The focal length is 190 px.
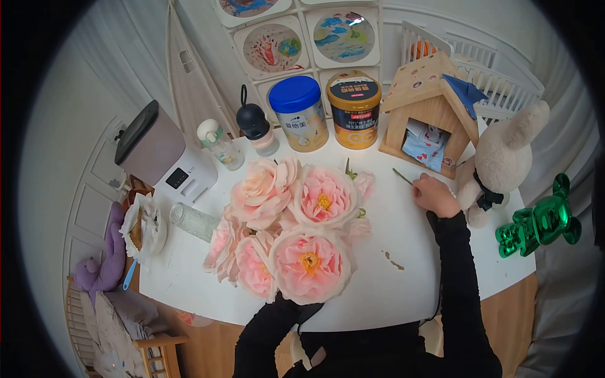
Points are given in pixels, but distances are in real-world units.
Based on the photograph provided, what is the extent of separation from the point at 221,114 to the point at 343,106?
4.687 ft

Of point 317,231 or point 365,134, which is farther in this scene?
point 365,134

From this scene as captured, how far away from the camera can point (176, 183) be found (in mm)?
456

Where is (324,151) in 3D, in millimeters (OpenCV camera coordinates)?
(29, -147, 552)

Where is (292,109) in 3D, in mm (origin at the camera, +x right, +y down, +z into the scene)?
(-49, -205, 394)

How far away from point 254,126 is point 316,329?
545 millimetres

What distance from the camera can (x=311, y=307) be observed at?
0.34 metres

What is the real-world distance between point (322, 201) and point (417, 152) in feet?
1.14

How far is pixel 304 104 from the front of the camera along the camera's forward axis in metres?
0.39

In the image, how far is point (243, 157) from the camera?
0.58 m

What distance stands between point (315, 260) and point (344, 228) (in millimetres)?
40

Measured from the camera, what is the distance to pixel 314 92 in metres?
0.40

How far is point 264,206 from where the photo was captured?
166 millimetres

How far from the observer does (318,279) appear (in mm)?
172

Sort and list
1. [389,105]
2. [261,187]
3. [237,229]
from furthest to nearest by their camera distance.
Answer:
[389,105] > [237,229] > [261,187]

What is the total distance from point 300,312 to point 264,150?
0.45 metres

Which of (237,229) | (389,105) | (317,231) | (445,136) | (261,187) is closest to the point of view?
(317,231)

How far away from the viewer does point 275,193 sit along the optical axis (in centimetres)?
17.7

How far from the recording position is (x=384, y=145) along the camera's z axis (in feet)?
1.62

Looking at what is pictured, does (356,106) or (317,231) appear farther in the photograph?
(356,106)

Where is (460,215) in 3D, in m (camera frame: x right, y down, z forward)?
(0.269, 0.026, 0.280)

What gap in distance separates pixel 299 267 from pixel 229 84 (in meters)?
1.75
